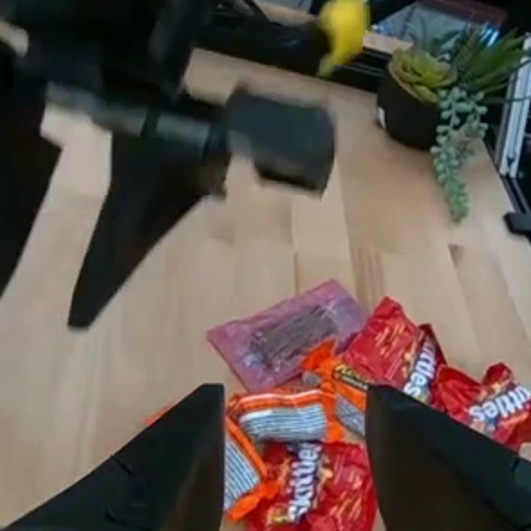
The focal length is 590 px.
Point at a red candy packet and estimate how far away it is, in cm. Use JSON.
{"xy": [493, 405], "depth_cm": 37.1}
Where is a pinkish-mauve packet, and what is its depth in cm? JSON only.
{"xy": [260, 342], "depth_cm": 37.9}
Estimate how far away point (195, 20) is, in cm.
21.3
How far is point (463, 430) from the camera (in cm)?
8.4
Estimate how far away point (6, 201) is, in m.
0.223
